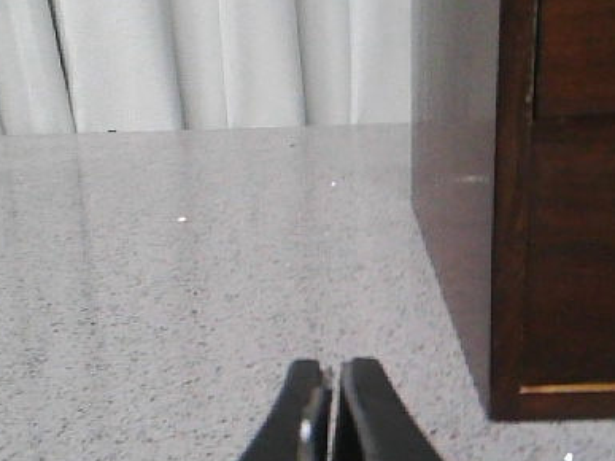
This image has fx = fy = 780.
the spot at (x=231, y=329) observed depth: 15.2 in
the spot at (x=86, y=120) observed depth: 30.9 in
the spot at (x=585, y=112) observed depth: 10.3 in
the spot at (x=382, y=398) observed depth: 3.9 in
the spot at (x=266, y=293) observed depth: 16.6 in
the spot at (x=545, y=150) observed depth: 10.5 in
